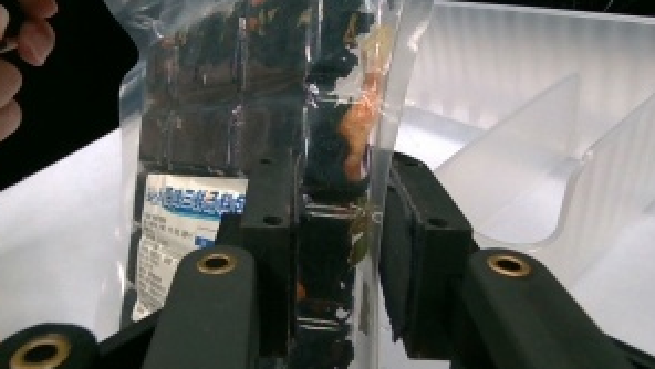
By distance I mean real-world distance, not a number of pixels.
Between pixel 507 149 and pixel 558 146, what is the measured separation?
0.056 metres

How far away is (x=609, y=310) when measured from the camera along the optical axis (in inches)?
9.15

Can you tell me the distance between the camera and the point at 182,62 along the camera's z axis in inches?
7.12

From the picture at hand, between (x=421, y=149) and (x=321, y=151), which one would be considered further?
(x=421, y=149)

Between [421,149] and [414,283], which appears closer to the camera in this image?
[414,283]

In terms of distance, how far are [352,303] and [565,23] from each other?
0.257 m

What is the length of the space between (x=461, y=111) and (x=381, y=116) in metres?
0.283

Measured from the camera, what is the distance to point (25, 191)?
487mm

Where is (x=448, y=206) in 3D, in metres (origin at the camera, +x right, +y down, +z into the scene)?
(0.021, 0.004, 0.087)

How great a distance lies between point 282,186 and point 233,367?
0.144 ft

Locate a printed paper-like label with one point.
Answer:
(186, 228)

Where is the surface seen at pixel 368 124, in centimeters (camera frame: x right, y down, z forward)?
(0.9, -1.4, 11.3)

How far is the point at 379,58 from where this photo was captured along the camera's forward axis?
0.389ft

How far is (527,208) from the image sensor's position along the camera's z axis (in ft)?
0.965

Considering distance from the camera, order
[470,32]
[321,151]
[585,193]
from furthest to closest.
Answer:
[470,32], [585,193], [321,151]

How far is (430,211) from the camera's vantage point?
0.084 metres

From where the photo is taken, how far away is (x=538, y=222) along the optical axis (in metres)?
0.285

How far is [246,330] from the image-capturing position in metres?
0.059
